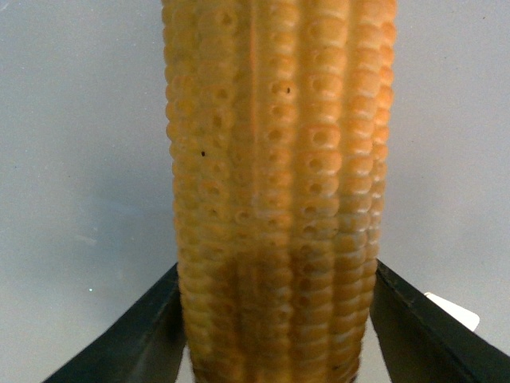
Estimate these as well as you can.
**Give the straight-line distance between the corn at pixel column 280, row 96 and the tool tip. [centimetres] Tell me briefly.**
Close to 5.9 centimetres.

